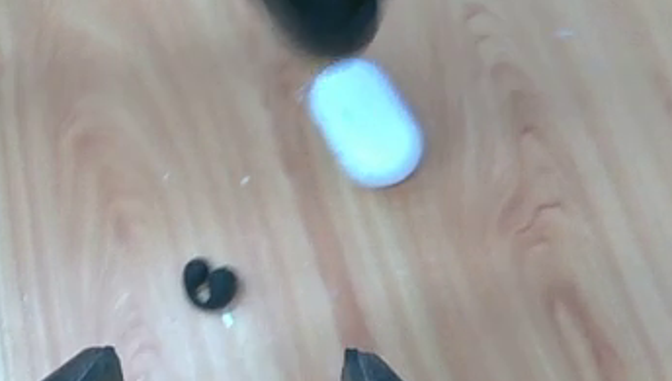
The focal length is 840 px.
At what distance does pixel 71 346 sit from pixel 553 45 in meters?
0.280

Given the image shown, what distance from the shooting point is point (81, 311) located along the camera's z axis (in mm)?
389

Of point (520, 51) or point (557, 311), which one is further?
point (520, 51)

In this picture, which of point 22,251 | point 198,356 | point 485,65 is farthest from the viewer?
point 485,65

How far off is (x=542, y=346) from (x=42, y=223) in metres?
0.246

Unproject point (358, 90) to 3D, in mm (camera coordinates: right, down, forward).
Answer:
(10, -46, 406)

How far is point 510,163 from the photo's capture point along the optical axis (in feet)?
1.356

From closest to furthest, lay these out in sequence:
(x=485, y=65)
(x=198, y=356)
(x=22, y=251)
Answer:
(x=198, y=356) → (x=22, y=251) → (x=485, y=65)

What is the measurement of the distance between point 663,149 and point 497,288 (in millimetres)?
105

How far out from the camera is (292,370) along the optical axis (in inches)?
14.74

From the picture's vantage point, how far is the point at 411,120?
0.403 m

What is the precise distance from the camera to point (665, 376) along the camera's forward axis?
1.210 ft

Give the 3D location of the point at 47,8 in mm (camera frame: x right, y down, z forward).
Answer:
(-160, -100, 463)

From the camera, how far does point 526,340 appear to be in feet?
1.237

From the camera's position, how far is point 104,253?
40.1cm

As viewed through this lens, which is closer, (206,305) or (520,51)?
(206,305)

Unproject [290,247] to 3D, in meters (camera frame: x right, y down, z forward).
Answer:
(-0.022, 0.027, 0.399)

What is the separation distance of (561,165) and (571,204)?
2.0 centimetres

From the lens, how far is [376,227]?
0.402 m

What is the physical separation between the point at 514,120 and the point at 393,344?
0.418 ft

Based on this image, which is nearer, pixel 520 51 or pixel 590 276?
pixel 590 276

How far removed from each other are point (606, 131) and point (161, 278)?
224mm

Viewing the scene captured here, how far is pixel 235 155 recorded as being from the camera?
421mm
